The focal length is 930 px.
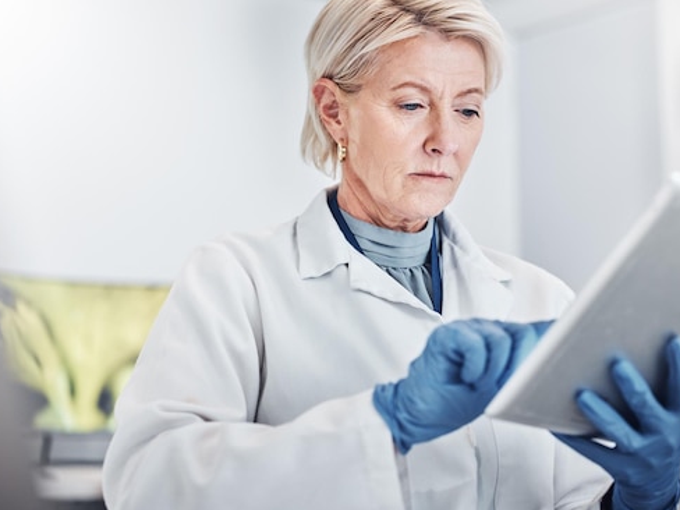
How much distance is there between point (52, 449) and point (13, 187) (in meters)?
0.34

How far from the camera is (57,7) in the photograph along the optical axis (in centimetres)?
124

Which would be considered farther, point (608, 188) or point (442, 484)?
point (608, 188)

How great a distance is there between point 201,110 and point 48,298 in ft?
1.13

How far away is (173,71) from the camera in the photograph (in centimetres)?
132

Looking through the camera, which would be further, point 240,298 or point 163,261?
point 163,261

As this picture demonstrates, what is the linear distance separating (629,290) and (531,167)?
68cm

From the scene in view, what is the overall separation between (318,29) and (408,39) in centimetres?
12

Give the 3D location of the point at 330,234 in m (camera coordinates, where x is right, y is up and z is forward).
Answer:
(-0.01, 0.02, 1.12)

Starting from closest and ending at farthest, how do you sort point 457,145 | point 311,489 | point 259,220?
point 311,489 < point 457,145 < point 259,220

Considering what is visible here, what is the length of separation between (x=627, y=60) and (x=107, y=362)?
937 millimetres

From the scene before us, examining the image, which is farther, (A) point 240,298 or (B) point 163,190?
(B) point 163,190

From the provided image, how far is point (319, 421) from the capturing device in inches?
36.5

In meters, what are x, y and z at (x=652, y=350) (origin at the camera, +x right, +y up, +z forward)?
(0.30, -0.09, 0.90)

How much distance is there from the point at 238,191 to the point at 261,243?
0.24 metres

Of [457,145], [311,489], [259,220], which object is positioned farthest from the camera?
[259,220]

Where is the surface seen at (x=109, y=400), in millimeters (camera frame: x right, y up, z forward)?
(-303, -191, 1218)

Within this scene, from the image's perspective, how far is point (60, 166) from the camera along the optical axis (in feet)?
4.08

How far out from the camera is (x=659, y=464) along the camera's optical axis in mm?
964

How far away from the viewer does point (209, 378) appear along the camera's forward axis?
99cm

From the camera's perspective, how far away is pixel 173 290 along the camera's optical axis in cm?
106

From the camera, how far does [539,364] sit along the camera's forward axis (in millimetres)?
786

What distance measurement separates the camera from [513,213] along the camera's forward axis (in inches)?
56.6
